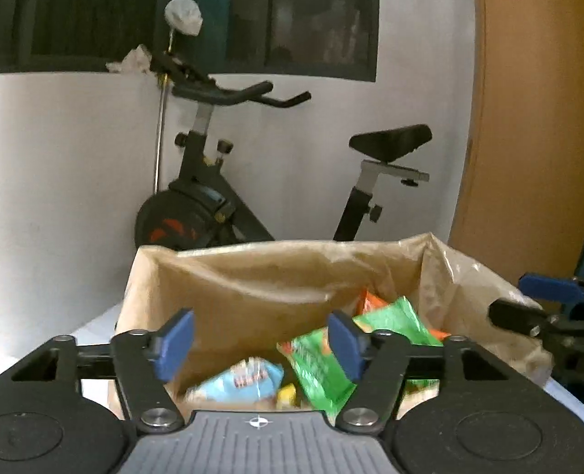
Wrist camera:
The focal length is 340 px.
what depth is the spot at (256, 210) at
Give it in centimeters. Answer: I'd say 141.8 cm.
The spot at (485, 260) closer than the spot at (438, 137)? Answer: yes
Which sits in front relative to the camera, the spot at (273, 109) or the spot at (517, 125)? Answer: the spot at (517, 125)
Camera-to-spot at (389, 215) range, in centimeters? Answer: Depth: 120.8 cm.
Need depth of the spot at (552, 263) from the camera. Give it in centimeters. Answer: Somewhere near 55.0 cm.
